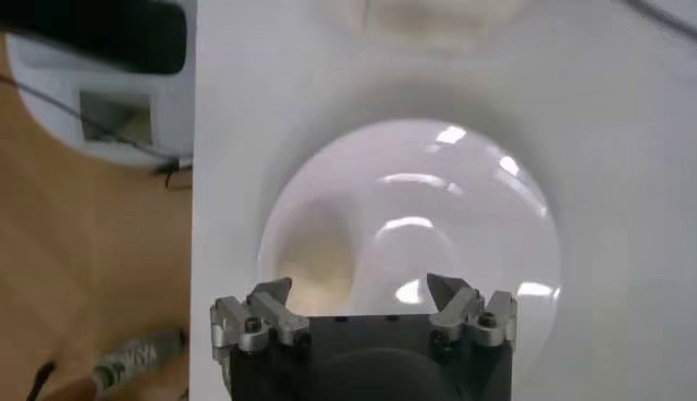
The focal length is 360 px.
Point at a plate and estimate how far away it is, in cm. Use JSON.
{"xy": [437, 206], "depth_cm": 38.6}
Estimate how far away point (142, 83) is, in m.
0.85
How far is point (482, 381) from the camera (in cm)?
13.1
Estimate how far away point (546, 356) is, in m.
0.41
